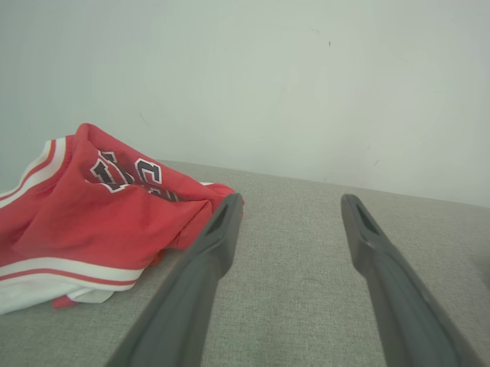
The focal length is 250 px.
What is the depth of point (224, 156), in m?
0.624
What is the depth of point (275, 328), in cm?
20.4
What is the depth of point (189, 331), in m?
0.061
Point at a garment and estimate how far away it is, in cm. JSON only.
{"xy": [60, 240], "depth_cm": 17.5}
